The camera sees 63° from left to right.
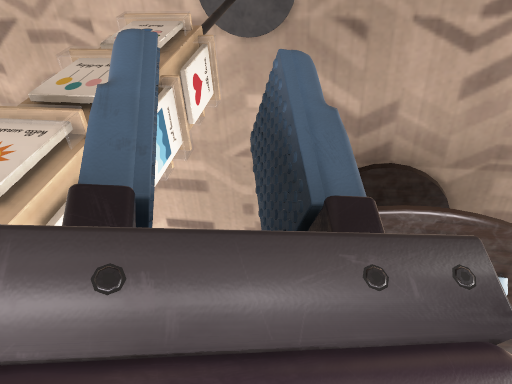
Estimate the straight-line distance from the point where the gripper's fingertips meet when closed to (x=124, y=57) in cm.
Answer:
3.3

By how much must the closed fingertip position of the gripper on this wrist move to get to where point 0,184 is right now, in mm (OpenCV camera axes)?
(-233, 23, 278)

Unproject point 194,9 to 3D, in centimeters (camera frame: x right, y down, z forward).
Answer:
(-24.1, -71.5, 164.2)

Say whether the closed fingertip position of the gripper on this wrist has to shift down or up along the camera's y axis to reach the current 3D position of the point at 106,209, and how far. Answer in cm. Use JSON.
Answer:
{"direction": "down", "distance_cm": 3.3}

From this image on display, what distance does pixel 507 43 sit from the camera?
1509 mm

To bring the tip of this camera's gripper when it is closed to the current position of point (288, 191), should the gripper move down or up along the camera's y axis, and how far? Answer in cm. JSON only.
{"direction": "down", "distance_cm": 3.0}

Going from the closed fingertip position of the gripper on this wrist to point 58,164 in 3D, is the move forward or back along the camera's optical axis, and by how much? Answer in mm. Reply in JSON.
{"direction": "forward", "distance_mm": 335}

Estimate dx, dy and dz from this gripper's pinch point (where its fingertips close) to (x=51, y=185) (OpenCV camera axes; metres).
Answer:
(-0.200, 0.023, 0.311)

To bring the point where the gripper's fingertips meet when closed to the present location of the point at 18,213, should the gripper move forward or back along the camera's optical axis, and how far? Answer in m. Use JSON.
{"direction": "forward", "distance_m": 0.270}

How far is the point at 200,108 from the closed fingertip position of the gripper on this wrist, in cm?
72.5

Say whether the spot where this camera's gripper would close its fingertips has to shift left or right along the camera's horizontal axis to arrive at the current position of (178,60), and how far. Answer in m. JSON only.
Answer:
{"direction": "left", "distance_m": 0.126}

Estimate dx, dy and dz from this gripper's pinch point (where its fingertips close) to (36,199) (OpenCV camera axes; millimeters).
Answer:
(-205, 38, 291)

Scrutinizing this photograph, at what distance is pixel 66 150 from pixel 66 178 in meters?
0.042

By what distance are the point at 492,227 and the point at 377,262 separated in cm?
117.6

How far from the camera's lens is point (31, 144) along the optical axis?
0.462 metres

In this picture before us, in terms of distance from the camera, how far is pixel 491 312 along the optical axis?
73mm

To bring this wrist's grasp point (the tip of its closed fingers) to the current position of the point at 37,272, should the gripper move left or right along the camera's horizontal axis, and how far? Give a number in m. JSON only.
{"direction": "left", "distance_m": 0.017}

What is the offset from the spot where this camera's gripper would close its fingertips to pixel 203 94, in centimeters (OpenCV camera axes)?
(-9.2, -16.6, 71.8)

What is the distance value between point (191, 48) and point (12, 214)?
526 mm

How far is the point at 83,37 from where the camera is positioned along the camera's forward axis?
70.93 inches
